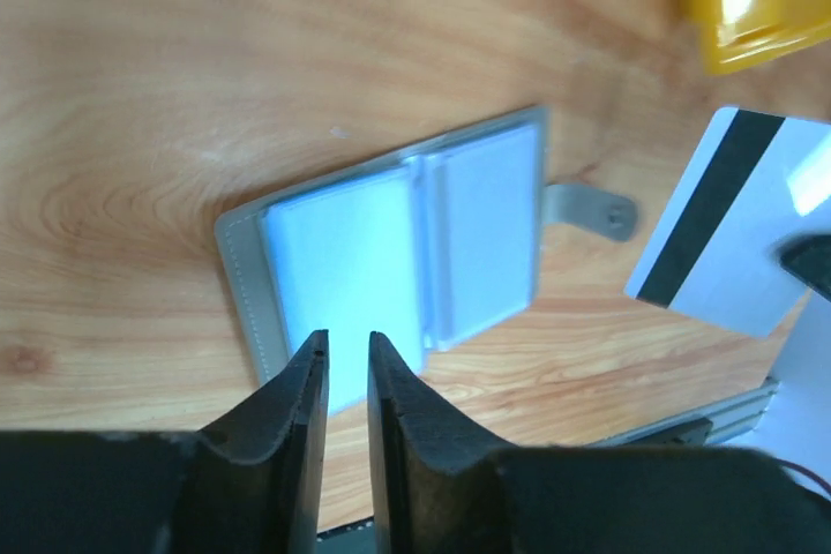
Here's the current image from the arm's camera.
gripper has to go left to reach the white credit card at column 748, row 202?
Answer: no
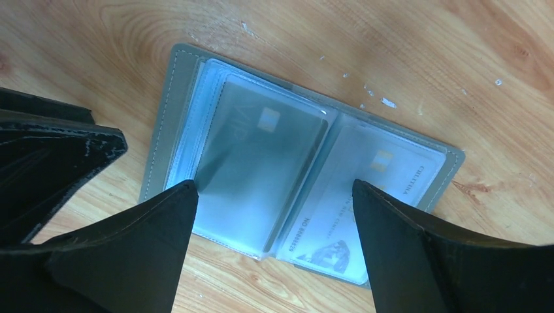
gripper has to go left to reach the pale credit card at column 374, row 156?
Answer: no
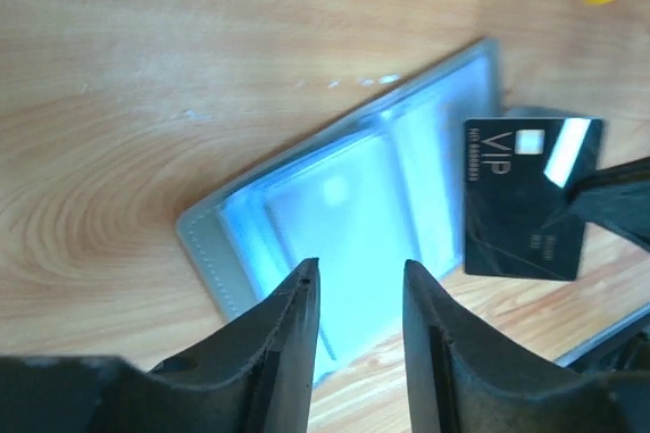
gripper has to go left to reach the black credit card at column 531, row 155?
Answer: no
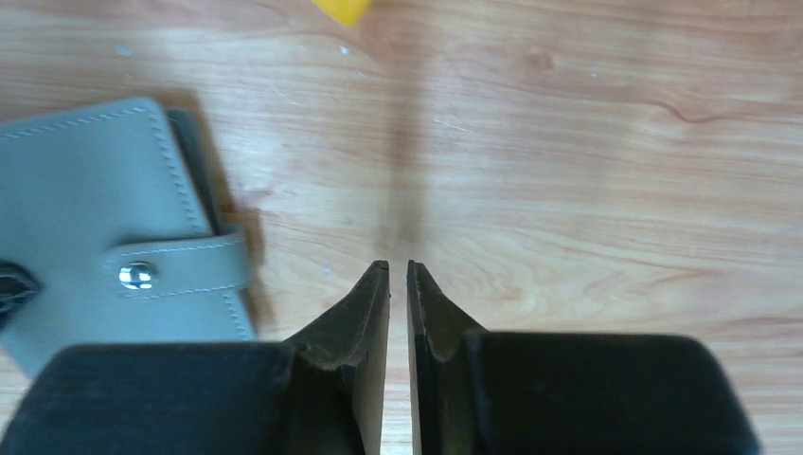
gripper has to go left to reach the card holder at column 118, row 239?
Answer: yes
